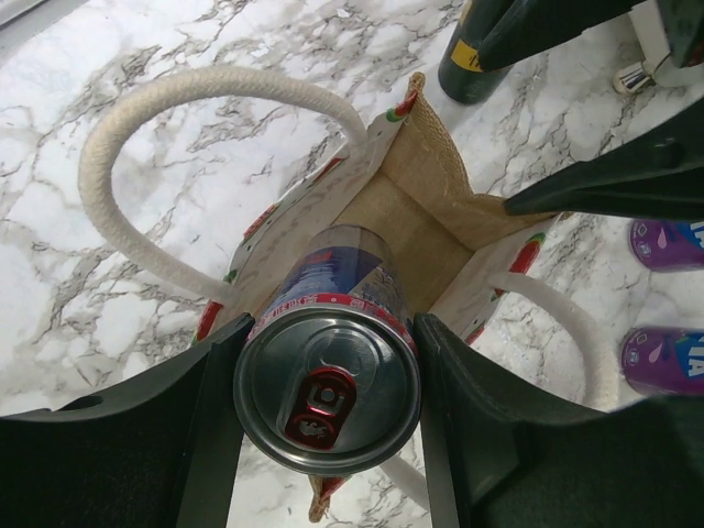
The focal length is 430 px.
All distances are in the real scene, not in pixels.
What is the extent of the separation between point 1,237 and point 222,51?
0.248 meters

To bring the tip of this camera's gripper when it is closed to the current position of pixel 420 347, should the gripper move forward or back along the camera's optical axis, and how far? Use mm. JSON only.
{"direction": "back", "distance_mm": 22}

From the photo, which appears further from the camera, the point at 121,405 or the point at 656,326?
the point at 656,326

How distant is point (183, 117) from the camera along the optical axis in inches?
14.94

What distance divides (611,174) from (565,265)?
265 millimetres

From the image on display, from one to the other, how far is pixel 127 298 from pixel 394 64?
31.7 cm

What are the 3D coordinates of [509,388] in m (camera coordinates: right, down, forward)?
(0.030, 0.023, 0.083)

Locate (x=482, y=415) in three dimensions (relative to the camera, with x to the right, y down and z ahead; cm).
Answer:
(2.1, 2.4, 7.0)

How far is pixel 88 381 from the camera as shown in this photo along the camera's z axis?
0.353 meters

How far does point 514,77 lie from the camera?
0.409 m

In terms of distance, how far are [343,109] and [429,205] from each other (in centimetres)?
15.3

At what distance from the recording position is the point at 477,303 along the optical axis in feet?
0.872

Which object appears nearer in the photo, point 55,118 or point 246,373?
point 246,373

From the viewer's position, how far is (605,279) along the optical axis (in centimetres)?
39.8

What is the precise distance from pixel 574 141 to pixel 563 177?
0.280m

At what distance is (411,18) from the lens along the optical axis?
0.406 m

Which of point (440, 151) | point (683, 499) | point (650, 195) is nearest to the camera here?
point (683, 499)

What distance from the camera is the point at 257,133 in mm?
384

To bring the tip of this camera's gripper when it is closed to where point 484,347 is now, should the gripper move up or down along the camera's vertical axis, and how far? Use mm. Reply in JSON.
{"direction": "down", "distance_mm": 50}

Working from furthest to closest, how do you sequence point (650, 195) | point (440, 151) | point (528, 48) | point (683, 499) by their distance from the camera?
point (440, 151), point (528, 48), point (650, 195), point (683, 499)

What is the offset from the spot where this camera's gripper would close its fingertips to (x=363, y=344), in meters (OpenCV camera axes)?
(0.009, 0.001, -0.034)

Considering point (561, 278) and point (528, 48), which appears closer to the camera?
point (528, 48)

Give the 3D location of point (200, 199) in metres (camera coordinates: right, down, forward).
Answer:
(-0.135, -0.061, 0.374)

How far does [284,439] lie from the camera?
0.121 meters

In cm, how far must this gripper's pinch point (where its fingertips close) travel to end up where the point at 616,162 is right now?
11.5

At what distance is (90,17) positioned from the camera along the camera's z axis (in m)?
0.381

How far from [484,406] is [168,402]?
2.19 inches
